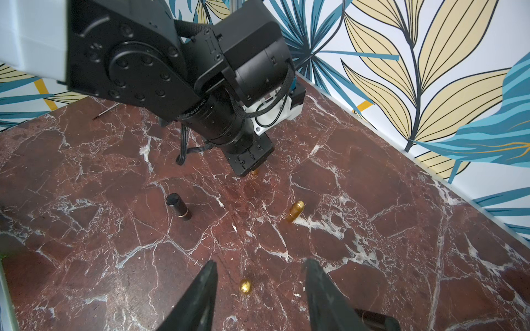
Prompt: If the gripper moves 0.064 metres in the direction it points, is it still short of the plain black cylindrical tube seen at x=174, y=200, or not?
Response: yes

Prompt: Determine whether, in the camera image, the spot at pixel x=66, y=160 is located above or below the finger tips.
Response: In the camera image, the spot at pixel x=66, y=160 is above the finger tips.

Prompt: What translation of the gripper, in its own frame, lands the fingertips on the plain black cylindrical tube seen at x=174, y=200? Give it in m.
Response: The gripper should go 0.128 metres to the left, 0.079 metres down and 0.157 metres forward.

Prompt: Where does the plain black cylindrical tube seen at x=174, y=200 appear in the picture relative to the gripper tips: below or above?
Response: In the picture, the plain black cylindrical tube seen at x=174, y=200 is above the gripper tips.

